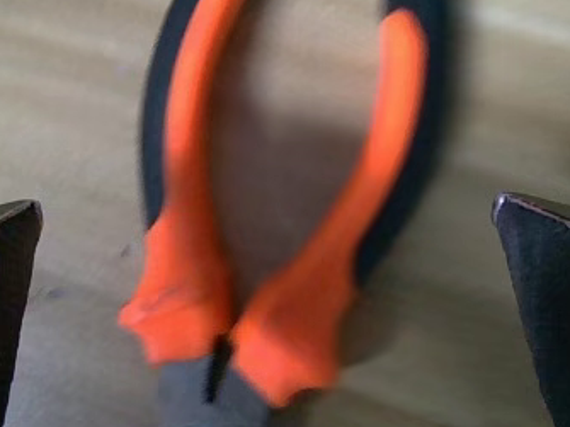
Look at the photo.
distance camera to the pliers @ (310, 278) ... 12.0 cm
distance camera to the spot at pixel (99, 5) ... 14.5 cm
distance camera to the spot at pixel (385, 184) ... 12.3 cm
